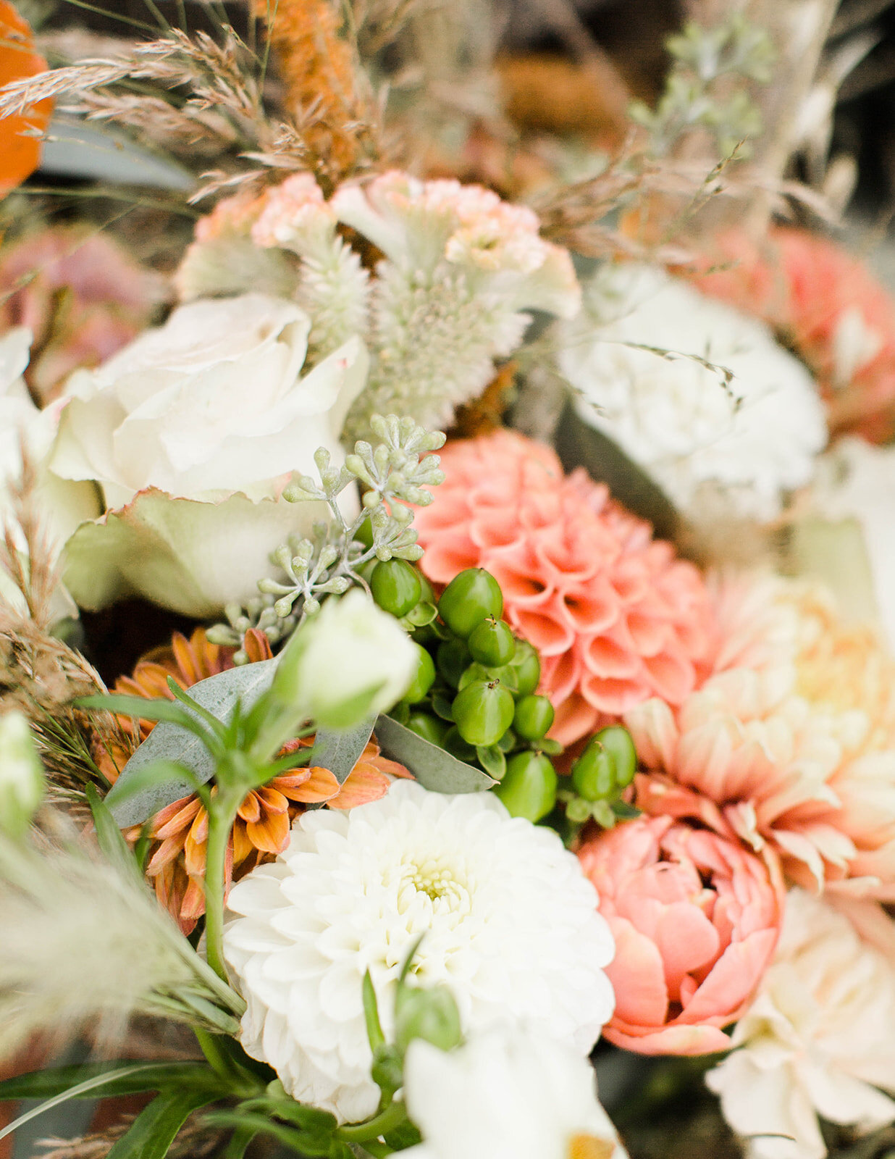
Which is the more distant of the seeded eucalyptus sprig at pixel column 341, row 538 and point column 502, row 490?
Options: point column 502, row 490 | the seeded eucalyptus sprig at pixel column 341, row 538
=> point column 502, row 490
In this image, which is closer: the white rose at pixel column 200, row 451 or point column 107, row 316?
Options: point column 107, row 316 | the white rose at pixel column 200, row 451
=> the white rose at pixel column 200, row 451
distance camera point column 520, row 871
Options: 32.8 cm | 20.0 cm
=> 20.0 cm
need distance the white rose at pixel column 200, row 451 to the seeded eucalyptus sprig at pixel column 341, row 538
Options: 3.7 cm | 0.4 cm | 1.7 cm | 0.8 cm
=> 3.7 cm
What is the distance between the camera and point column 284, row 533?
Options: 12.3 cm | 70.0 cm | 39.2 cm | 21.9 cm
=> 21.9 cm
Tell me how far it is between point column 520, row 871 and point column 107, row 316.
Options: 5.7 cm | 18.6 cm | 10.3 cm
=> 18.6 cm
